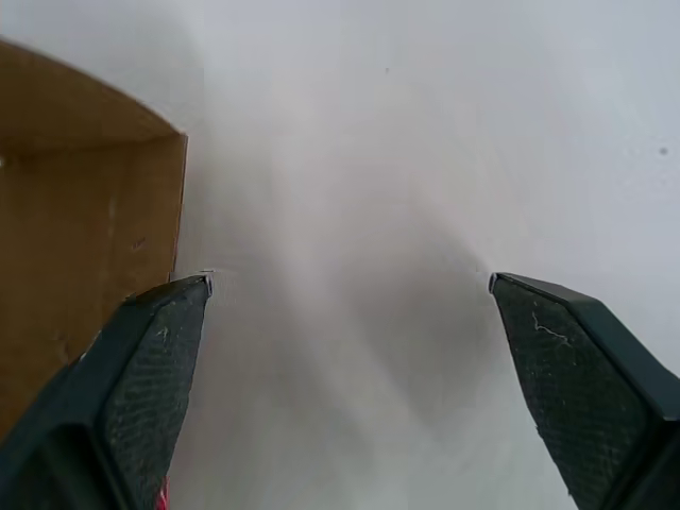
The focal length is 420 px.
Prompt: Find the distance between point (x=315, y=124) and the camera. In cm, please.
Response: Approximately 12.4cm.

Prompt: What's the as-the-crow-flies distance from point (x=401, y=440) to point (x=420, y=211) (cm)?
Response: 5.9cm

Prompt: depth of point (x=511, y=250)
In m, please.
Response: 0.110m or so.

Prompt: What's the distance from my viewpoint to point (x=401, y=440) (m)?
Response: I'd say 0.102m.

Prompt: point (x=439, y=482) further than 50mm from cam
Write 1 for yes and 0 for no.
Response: 1

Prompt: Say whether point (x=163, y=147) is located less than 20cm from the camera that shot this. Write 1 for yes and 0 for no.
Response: 1

